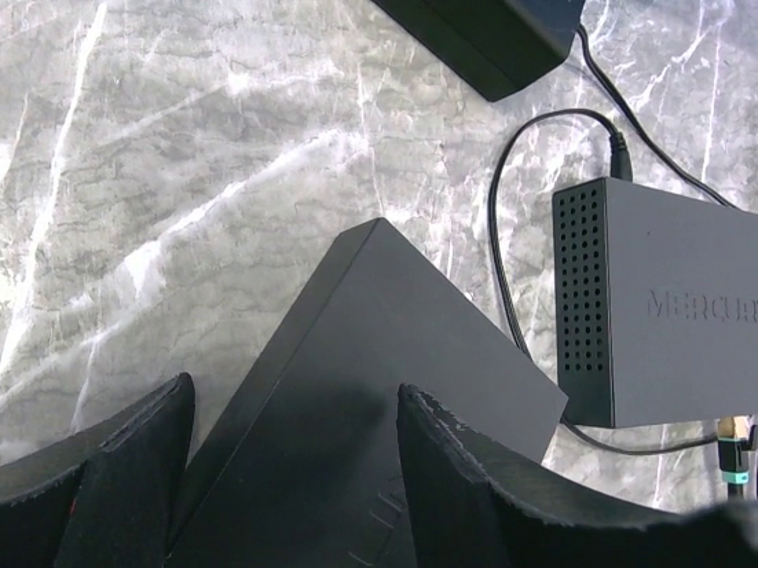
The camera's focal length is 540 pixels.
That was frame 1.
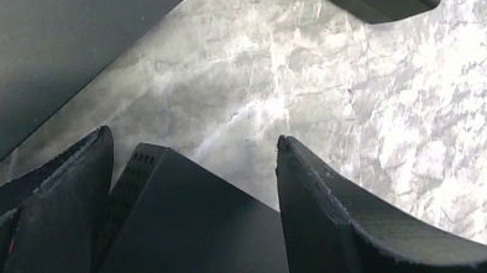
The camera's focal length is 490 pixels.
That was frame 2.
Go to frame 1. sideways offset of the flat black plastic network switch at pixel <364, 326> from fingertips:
2.0 centimetres right.
